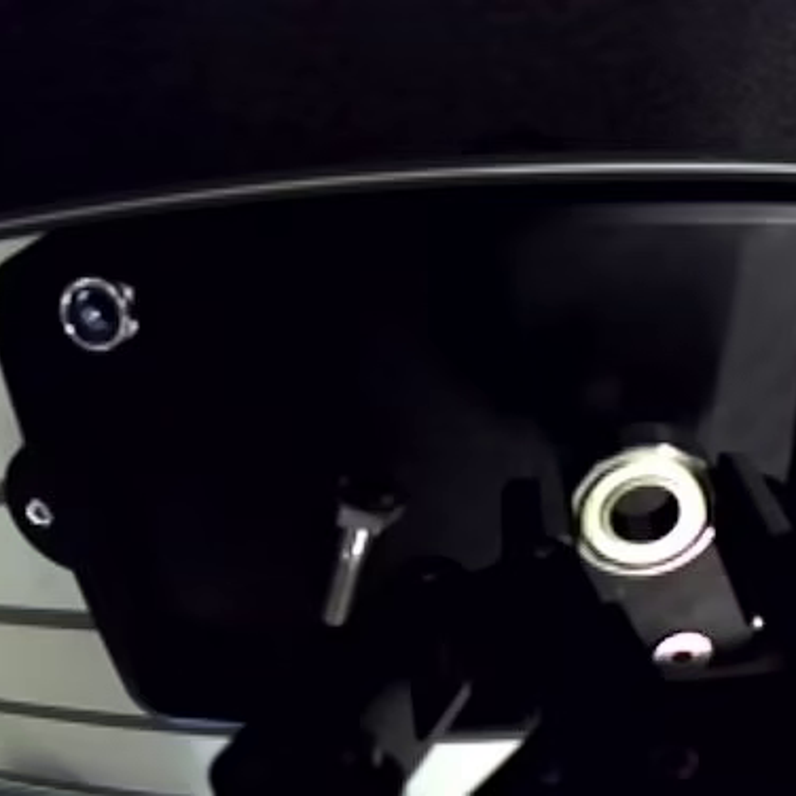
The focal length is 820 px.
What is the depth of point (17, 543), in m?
0.216
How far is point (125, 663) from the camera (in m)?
0.215
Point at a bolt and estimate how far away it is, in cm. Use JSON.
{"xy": [352, 555], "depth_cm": 19.8}
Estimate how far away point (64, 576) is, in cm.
22.1
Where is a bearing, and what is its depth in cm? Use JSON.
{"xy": [595, 517], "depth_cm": 17.6}
